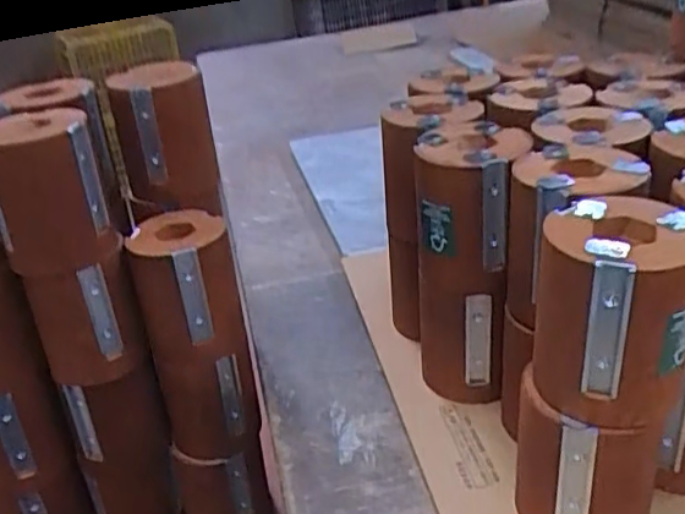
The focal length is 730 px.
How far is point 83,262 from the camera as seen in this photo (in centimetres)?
52.0

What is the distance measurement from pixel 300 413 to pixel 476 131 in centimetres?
26.9

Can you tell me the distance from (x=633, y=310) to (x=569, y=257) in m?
0.04

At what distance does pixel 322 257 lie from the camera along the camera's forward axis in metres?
0.86

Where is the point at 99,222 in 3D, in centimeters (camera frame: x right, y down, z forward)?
(-17.7, -2.5, 52.4)

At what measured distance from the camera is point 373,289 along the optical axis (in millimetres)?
749

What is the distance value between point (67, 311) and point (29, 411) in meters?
0.10

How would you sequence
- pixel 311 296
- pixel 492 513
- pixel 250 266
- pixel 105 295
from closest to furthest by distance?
pixel 492 513
pixel 105 295
pixel 311 296
pixel 250 266

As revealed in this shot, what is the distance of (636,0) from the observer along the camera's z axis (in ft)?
5.92

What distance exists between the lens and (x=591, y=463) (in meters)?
0.41

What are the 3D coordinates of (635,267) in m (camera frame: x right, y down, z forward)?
(0.142, 0.005, 0.361)

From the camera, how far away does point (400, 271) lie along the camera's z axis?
0.61 metres

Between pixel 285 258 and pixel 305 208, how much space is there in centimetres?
12.8

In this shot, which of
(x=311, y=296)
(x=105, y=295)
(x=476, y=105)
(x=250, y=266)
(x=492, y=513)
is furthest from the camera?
(x=250, y=266)

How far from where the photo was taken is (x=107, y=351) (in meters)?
0.56

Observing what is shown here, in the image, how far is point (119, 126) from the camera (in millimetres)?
588

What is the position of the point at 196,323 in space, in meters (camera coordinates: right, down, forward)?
(-0.113, 0.052, 0.560)

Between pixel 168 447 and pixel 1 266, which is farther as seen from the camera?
pixel 168 447

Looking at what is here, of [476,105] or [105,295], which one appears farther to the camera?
[476,105]

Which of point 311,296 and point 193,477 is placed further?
point 311,296

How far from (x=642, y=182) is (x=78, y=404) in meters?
0.44

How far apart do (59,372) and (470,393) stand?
0.32m

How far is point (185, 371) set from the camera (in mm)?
585
